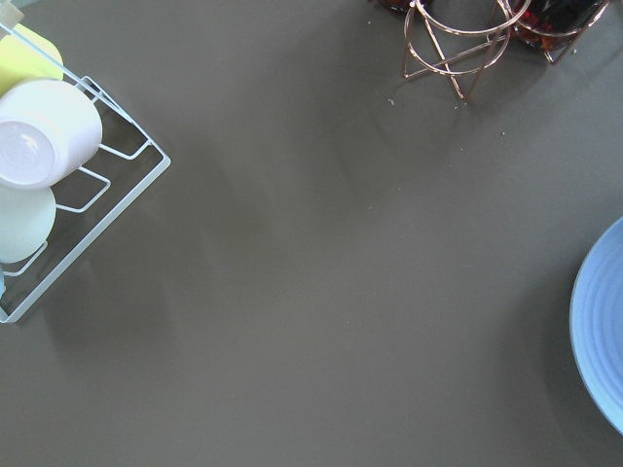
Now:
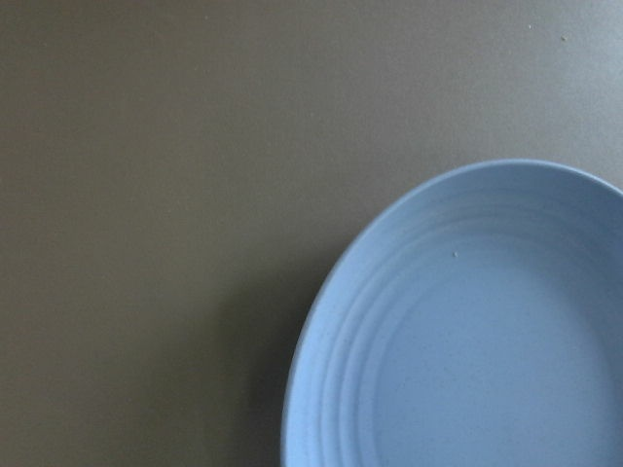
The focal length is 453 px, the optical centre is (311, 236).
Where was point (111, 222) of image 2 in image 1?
[529, 275]
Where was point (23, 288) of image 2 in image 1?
[504, 310]
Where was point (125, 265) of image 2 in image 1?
[541, 292]
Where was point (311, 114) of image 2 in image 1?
[604, 201]
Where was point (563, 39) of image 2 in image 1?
out of view
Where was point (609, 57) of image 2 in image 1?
out of view
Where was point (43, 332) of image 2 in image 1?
[517, 326]
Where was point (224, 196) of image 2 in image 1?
[574, 252]
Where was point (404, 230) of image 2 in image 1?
out of view
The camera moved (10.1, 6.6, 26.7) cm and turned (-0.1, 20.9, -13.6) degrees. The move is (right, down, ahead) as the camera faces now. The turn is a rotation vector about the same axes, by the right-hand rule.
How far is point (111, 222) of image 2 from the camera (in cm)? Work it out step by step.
In image 1: (529, 275)
Lens distortion: small
Corrected for the turn = (529, 275) rotated by (0.1, -20.9, 13.6) degrees = (337, 298)
Disparity in x = 337 - 111 = 226 px
Pixels from centre = 337 - 311 = 26 px
Depth = (focal length · move right - pixels from centre · move ahead) / disparity = (453 · 10.1 - 26 · 26.7) / 226 = (4575.3 - 694.2) / 226 = 3881.1 / 226 = 17.2 cm
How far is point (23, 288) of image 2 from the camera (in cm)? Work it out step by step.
In image 1: (504, 310)
Lens distortion: small
Corrected for the turn = (504, 310) rotated by (0.1, -20.9, 13.6) degrees = (309, 325)
Disparity in x = 309 - 23 = 286 px
Pixels from centre = 309 - 311 = -2 px
Depth = (focal length · move right - pixels from centre · move ahead) / disparity = (453 · 10.1 - (-2) · 26.7) / 286 = (4575.3 - (-53.4)) / 286 = 4628.7 / 286 = 16.2 cm
